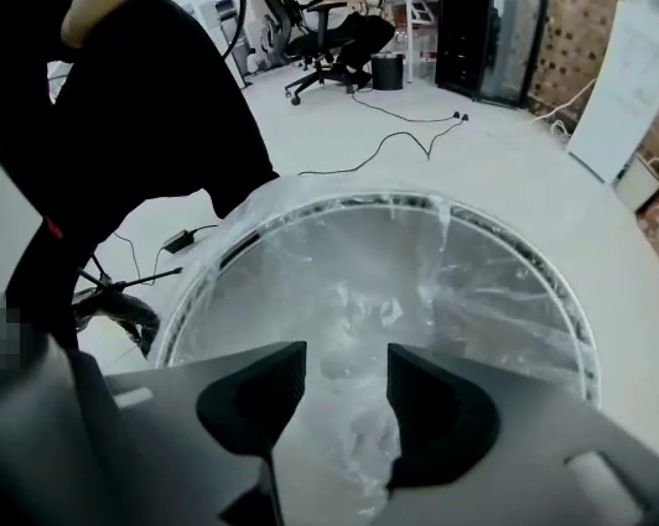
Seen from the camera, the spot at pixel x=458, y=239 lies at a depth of 3.9 in.
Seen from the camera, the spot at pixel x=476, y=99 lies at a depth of 29.0 in.
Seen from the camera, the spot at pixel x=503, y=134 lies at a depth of 21.6 in.
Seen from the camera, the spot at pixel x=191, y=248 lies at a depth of 23.4 in.
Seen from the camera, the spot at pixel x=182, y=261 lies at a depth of 22.6 in.
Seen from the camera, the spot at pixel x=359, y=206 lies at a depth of 4.5 in.
